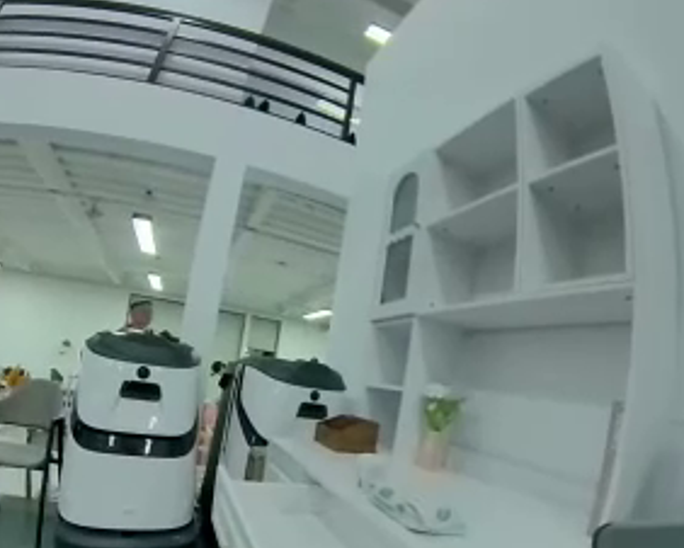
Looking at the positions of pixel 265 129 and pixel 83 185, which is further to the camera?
pixel 83 185

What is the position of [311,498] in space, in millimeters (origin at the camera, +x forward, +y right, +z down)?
(803, -73, 562)

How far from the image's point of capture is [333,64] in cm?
321.6

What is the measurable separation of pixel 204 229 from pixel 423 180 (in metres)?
1.461

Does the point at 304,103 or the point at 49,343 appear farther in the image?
the point at 49,343

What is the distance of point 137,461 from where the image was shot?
1.182m

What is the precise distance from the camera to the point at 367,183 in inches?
102.31

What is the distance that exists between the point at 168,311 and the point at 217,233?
9.529 feet

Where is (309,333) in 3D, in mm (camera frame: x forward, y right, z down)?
(4721, -422, 753)

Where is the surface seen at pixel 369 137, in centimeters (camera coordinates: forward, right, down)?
(275.5, 20.2, -99.4)

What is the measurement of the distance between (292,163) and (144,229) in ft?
5.792

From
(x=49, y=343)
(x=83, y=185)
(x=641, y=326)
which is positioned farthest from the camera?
(x=49, y=343)

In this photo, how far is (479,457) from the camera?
106.2 cm

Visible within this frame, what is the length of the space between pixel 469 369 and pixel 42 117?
2.827 metres

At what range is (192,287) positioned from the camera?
2.199m

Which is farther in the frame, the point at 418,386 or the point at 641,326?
the point at 418,386

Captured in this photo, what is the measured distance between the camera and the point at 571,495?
751mm

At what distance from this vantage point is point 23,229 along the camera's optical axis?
12.439ft

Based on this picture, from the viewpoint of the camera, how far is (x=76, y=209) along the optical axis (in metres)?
3.300

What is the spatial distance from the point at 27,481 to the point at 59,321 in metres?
3.118

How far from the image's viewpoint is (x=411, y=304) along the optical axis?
126.8 cm

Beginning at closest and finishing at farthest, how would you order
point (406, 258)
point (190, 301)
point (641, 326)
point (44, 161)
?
point (641, 326) → point (406, 258) → point (190, 301) → point (44, 161)

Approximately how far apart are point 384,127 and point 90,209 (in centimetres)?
276.9
